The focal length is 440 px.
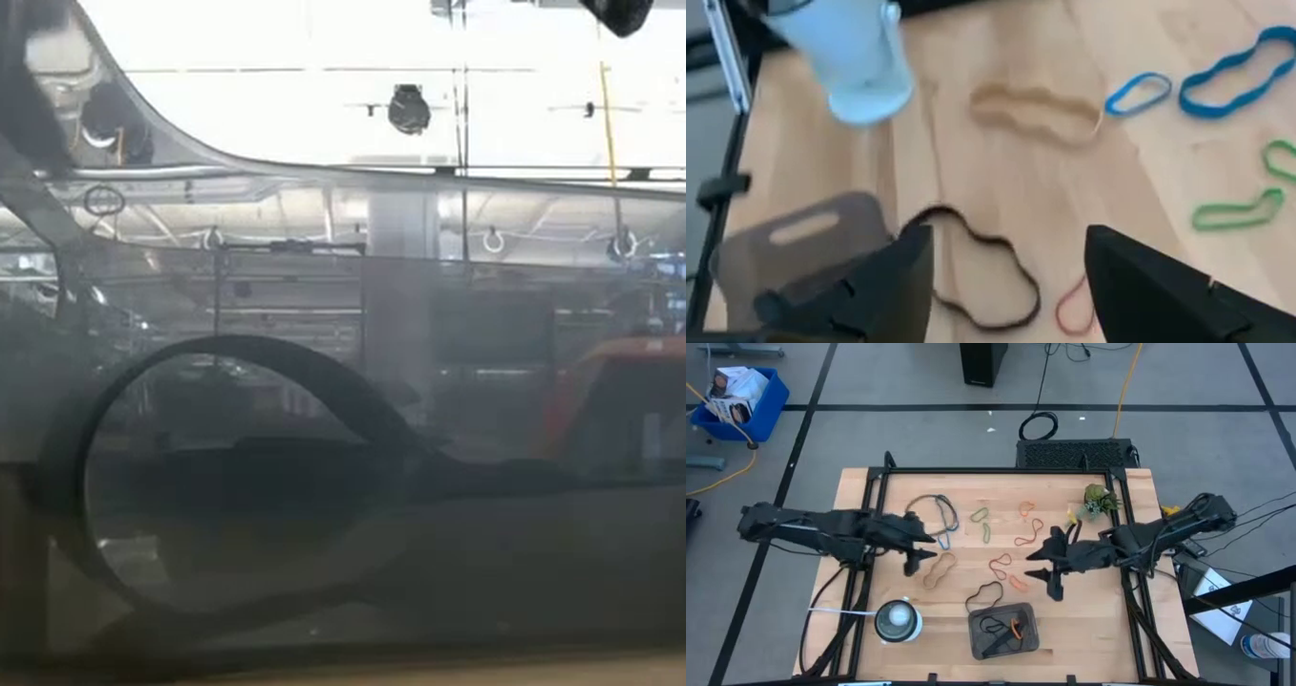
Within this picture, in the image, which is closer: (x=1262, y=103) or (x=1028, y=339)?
(x=1028, y=339)

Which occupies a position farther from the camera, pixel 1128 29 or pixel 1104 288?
pixel 1128 29

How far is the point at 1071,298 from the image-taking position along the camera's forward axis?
352 millimetres

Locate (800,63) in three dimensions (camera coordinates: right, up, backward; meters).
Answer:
(-0.258, 0.146, -0.581)

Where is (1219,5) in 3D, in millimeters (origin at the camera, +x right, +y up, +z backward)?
(265, 193, -529)

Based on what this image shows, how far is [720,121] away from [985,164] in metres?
1.707

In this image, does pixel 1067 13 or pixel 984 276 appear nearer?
pixel 984 276

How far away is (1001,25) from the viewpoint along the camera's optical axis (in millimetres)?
565

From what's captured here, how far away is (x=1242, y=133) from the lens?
42.1cm

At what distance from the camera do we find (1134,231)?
14.91 inches

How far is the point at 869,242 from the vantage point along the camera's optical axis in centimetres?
36.6

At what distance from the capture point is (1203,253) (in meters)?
0.360

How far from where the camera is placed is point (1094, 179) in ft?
1.354

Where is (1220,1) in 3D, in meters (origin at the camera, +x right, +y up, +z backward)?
(0.269, 0.200, -0.533)

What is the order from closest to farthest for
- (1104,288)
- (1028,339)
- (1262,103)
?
(1104,288), (1028,339), (1262,103)

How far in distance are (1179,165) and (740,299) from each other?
39.7 centimetres

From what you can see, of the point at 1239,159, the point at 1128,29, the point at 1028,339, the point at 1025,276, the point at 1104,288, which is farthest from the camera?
the point at 1128,29

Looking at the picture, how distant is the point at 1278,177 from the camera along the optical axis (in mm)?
390

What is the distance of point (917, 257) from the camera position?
8.5 centimetres

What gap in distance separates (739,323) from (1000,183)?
0.257 metres

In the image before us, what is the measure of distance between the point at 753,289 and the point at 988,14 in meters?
0.426

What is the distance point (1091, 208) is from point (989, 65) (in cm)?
22.3

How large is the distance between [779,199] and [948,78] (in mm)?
230
